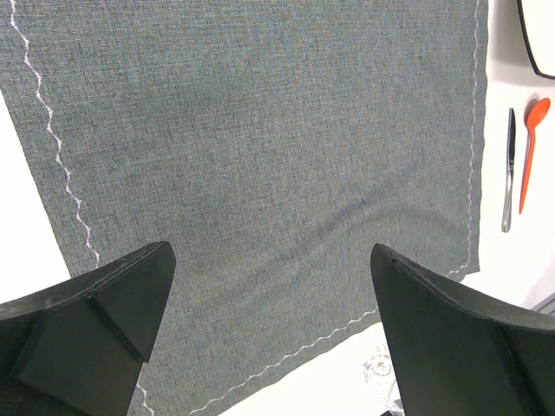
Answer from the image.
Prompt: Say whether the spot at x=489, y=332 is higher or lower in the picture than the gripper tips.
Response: In the picture, the spot at x=489, y=332 appears lower than the gripper tips.

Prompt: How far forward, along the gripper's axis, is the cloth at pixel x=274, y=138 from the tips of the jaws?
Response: For the fingertips to be even with the cloth, the arm must advance 16.1 cm.

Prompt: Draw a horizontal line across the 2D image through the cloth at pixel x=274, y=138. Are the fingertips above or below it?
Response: The fingertips appear below the cloth at pixel x=274, y=138 in the 2D image.

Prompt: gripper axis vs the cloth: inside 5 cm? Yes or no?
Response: no

